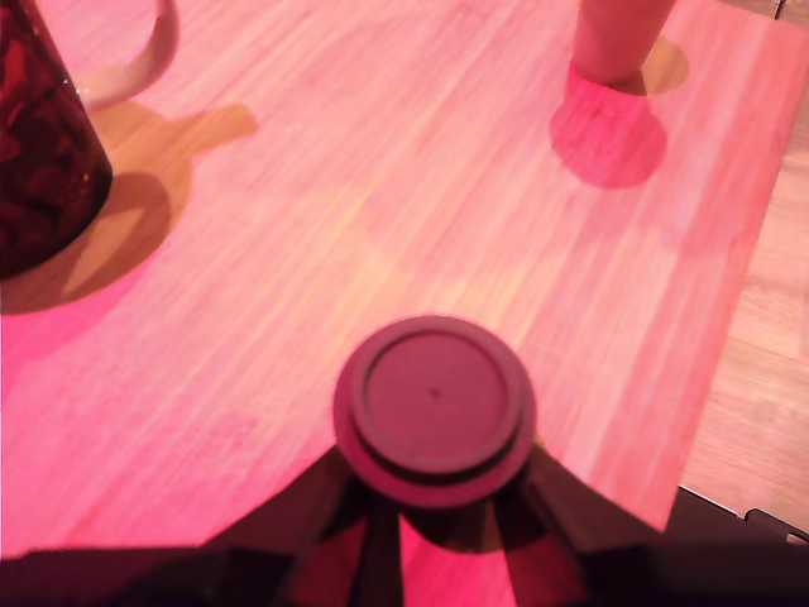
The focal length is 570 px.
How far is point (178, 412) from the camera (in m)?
0.14
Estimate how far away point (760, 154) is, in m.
0.18
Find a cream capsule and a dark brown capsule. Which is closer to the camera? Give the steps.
Cream capsule: pixel (616, 38), depth ≈ 18.2 cm
Dark brown capsule: pixel (436, 405), depth ≈ 9.8 cm
Compare the depths: 9.8 < 18.2
Closer to the camera: dark brown capsule
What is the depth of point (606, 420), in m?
0.14
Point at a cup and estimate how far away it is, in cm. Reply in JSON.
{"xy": [38, 141], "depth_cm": 13.8}
